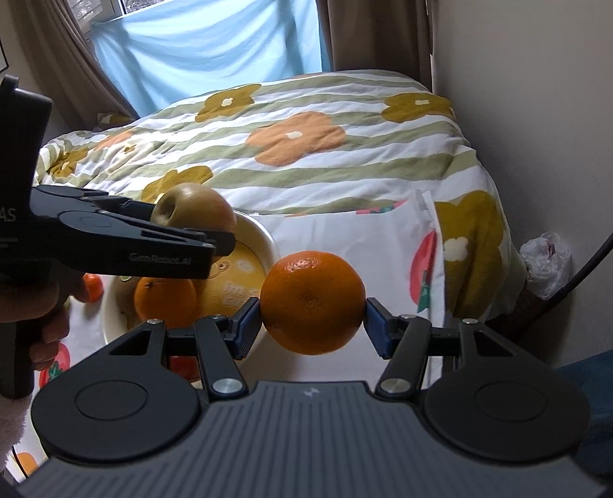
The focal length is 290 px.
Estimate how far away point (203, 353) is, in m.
0.071
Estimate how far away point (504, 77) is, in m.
0.573
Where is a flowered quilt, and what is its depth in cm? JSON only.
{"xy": [345, 140], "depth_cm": 73.0}
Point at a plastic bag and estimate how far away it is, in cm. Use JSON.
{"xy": [546, 254], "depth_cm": 49.1}
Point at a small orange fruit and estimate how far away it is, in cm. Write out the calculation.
Pixel: (311, 296)
Opposite edges: (260, 301), (365, 305)
Size in the image = sqrt((365 - 260)^2 + (305 - 301)^2) = 105 px
Actual size: about 4.8 cm
Distance = focal length * actual size / size in the image = 290 * 4.8 / 105 = 13.3 cm
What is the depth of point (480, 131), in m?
0.811
